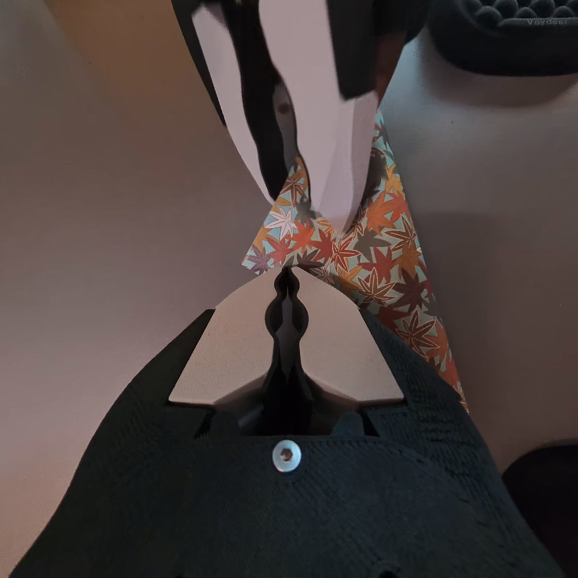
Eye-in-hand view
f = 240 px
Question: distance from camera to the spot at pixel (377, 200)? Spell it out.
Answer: one hundred twenty-one millimetres

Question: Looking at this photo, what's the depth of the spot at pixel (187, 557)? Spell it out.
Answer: thirty-eight millimetres

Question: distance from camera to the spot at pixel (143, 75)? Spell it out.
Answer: one hundred ninety millimetres

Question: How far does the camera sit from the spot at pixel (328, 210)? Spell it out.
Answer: one hundred seven millimetres

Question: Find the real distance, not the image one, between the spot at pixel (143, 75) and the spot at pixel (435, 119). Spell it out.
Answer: two hundred twenty-three millimetres

